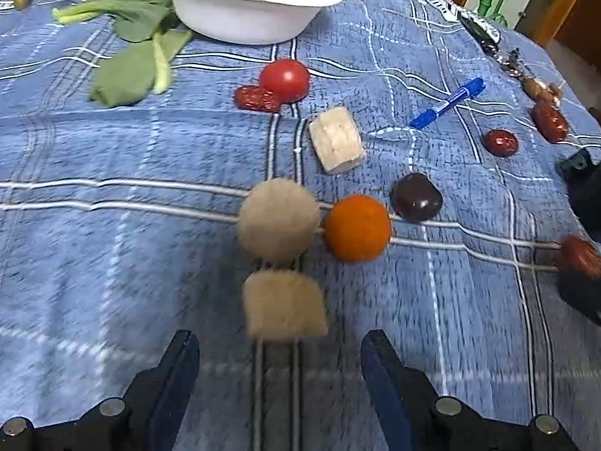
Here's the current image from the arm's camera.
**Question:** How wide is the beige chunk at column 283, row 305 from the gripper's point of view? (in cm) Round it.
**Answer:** 3 cm.

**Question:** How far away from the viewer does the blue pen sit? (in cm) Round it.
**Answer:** 26 cm.

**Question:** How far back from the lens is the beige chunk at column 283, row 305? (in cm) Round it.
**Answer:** 13 cm.

